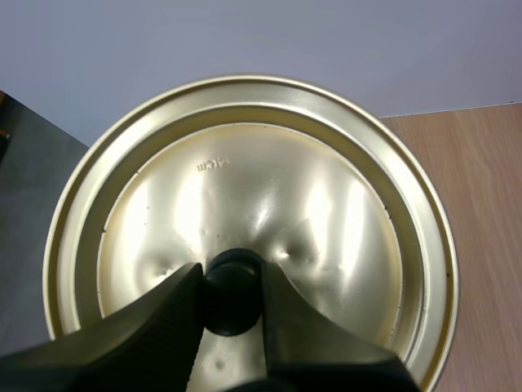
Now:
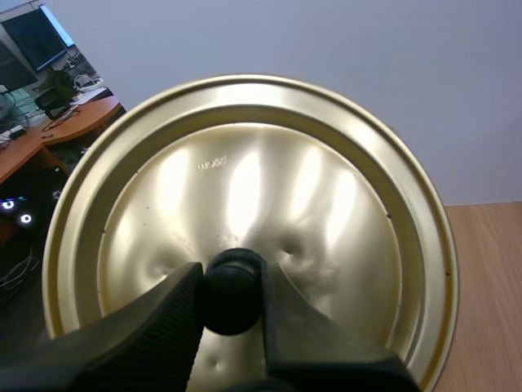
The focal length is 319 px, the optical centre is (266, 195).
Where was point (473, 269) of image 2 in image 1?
[457, 213]
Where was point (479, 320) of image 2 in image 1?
[465, 286]
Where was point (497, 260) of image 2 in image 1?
[489, 198]
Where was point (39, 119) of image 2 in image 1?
out of view
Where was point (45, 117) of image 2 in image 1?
out of view
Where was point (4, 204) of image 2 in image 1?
out of view
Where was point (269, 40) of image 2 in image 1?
out of view
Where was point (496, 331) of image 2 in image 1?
[485, 300]
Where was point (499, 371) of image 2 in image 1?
[488, 357]
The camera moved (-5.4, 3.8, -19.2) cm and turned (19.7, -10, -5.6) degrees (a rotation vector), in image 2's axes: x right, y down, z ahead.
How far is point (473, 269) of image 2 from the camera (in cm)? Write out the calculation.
Match in image 1: (457, 213)
Lens distortion: small
With the camera's turn undone = (457, 213) rotated by (-19.7, 10, 5.6) degrees = (560, 369)
Disparity in y = 369 - 269 = 100 px
Pixels from centre = 369 - 195 = 174 px
Depth = (focal length * move down - pixels from centre * move ahead) / disparity = (319 * 3.8 - 174 * (-19.2)) / 100 = (1212.2 - (-3340.8)) / 100 = 4553 / 100 = 45.5 cm
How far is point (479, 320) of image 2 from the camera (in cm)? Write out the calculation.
Match in image 1: (465, 286)
Lens distortion: small
With the camera's turn undone = (465, 286) rotated by (-19.7, 10, 5.6) degrees = (590, 485)
Disparity in y = 485 - 320 = 165 px
Pixels from centre = 485 - 195 = 290 px
Depth = (focal length * move down - pixels from centre * move ahead) / disparity = (319 * 3.8 - 290 * (-19.2)) / 165 = (1212.2 - (-5568)) / 165 = 6780.2 / 165 = 41.1 cm
